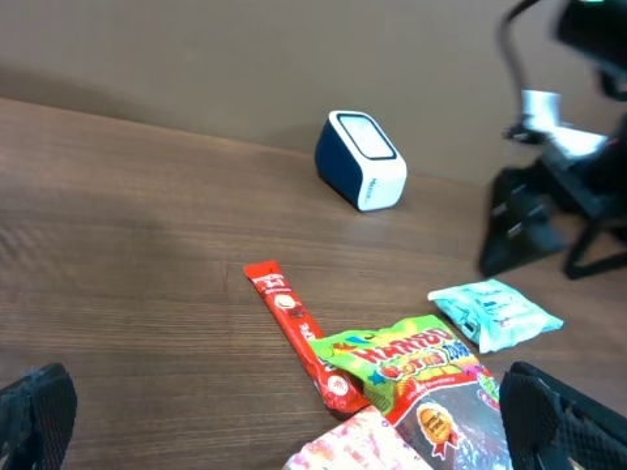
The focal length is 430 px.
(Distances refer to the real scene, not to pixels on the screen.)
The spot at 127,154 and the spot at 157,359 sit about 29.3 cm from each other.
Of the spot at 320,350 and the spot at 127,154, the one in front from the camera's view is the spot at 320,350.
The camera sees the spot at 338,282 at a depth of 41.3 cm.
Looking through the camera, the spot at 489,336 is about 37.9 cm away.
Seen from the camera, the spot at 157,359 lies at a depth of 27.8 cm.
Seen from the camera, the spot at 274,189 lies at a depth of 52.5 cm.
The segment joining the spot at 564,98 and the spot at 320,350 has a length of 65.2 cm.
The distance from the camera to the spot at 564,98 is 71.8 cm.
